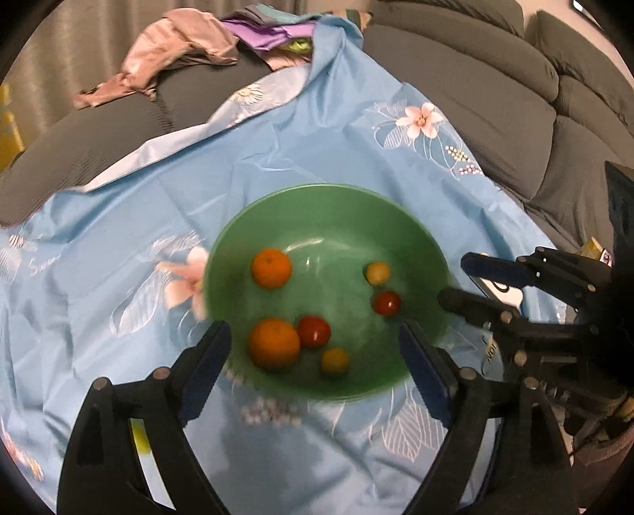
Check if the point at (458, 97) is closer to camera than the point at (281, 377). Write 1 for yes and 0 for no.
0
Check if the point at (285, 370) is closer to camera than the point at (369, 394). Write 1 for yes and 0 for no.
0
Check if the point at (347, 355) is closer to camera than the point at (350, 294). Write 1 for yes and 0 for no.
1
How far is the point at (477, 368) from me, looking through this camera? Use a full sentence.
The camera sees the point at (477, 368) at a depth of 19.2cm.
